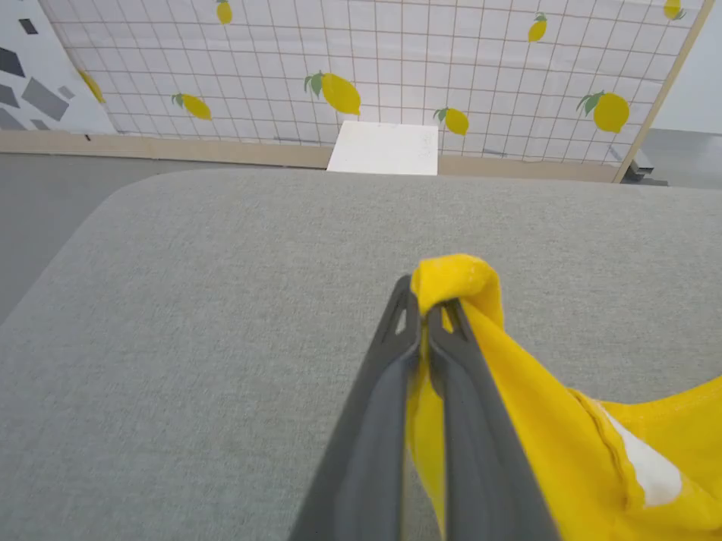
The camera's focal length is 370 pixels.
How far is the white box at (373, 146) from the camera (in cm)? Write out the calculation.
Actual size ≈ 21.8 cm
Opposite edges: (334, 145), (438, 150)
Size in the image = sqrt((438 - 334)^2 + (150 - 145)^2) = 104 px
Depth = focal length * actual size / size in the image = 370 * 21.8 / 104 = 77.6 cm
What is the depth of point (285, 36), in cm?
70.9
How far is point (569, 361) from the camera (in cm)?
23.7
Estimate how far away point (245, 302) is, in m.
0.265
